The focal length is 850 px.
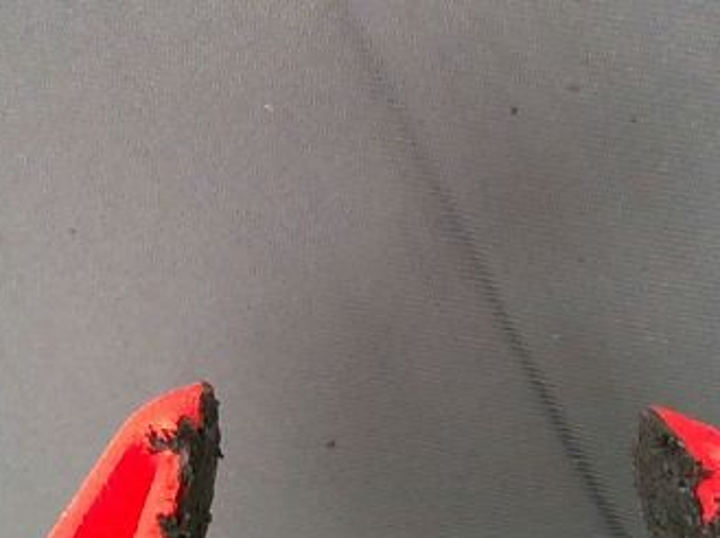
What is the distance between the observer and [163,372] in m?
0.179

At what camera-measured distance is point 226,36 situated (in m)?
0.162

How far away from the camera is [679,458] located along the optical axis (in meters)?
0.086

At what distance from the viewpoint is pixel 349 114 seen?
164 millimetres

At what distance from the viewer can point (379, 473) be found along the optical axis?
0.590 feet

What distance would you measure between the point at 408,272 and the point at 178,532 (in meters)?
0.101

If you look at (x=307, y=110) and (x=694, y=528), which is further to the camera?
(x=307, y=110)

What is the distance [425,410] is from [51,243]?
0.276 feet

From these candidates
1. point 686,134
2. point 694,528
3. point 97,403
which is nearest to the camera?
point 694,528

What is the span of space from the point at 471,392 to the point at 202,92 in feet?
0.264

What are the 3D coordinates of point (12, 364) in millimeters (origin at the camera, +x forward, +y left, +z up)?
(181, 74, -20)

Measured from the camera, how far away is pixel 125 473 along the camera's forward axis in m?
0.077

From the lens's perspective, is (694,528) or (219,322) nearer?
(694,528)

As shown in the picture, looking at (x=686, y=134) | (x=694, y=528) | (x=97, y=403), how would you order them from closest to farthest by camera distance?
(x=694, y=528) → (x=686, y=134) → (x=97, y=403)

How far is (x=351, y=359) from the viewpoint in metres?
0.175

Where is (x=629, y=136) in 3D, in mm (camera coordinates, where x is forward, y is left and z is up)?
(161, -51, 25)

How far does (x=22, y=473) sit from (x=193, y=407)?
0.119 m

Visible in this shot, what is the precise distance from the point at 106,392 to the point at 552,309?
0.309 feet

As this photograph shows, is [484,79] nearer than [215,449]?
No

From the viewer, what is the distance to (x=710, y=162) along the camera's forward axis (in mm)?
161

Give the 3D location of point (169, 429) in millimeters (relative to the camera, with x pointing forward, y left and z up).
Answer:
(82, 18, -15)

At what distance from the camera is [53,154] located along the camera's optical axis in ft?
0.558
